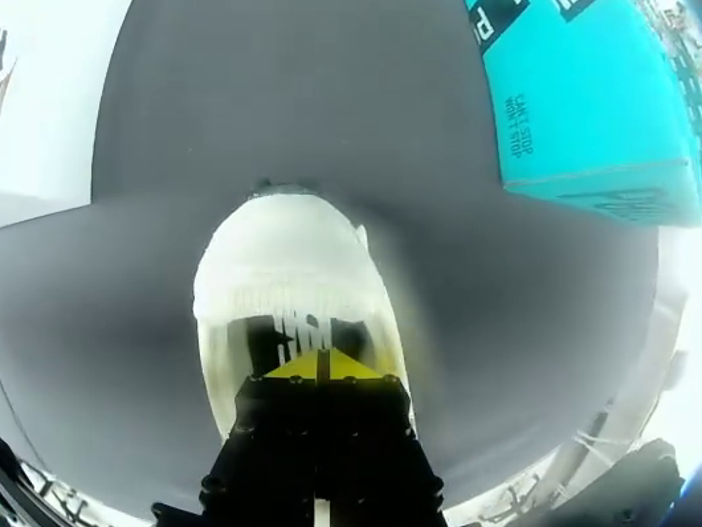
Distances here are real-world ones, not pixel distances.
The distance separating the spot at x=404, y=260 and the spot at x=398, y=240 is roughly 0.014 m.
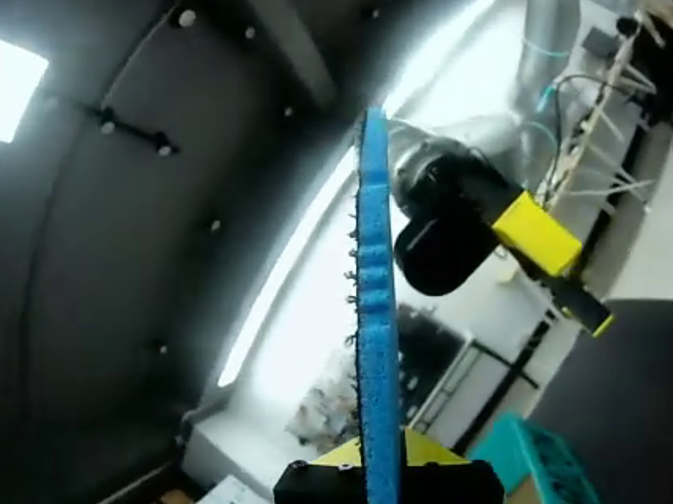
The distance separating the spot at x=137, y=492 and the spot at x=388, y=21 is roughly 5.815 m.
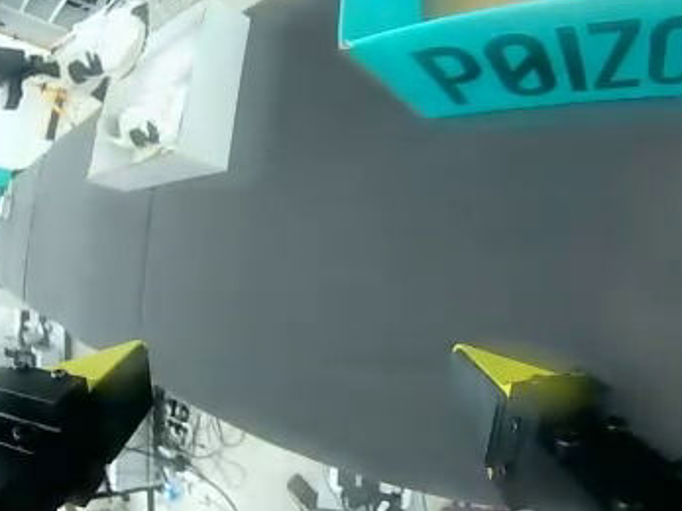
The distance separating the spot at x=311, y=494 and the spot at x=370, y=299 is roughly 1.232 m.
